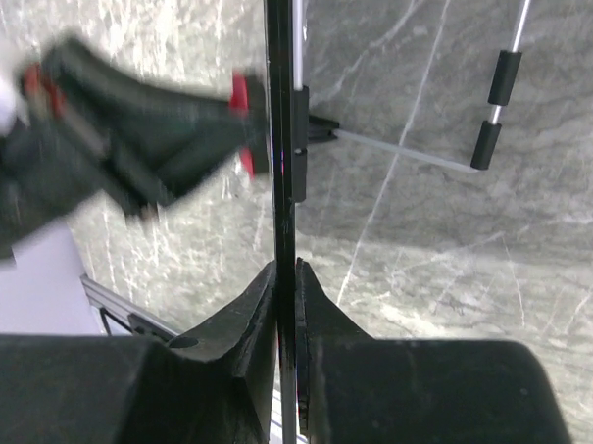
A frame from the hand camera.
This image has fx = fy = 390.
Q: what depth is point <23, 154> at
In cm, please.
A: Somewhere near 20.2 centimetres.
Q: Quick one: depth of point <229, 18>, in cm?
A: Approximately 31.1 centimetres.
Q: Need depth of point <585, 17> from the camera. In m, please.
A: That's 0.178 metres.
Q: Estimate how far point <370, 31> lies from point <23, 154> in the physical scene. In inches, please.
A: About 8.4 inches.
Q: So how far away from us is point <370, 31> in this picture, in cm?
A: The camera is 24.4 centimetres from point <370, 31>.
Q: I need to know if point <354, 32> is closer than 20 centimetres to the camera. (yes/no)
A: No.
